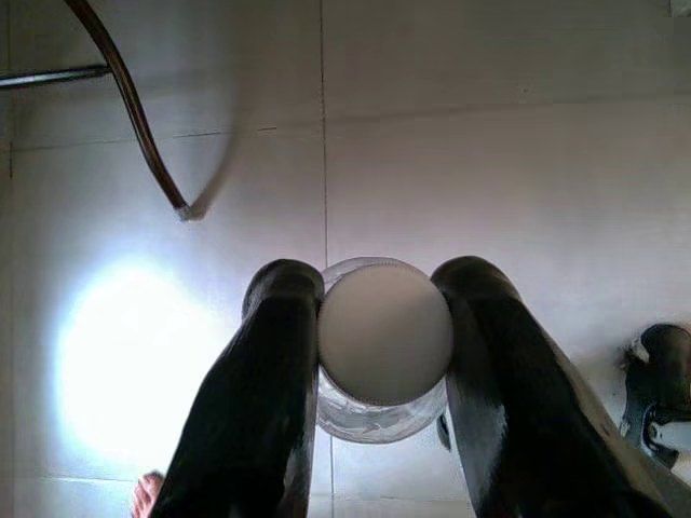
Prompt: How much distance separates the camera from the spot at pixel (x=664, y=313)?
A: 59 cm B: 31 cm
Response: A

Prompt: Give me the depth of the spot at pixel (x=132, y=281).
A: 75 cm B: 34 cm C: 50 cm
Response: A

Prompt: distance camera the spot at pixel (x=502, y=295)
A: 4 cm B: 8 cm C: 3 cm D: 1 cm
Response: B

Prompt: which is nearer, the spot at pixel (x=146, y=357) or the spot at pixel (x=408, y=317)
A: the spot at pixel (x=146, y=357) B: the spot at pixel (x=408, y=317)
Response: B

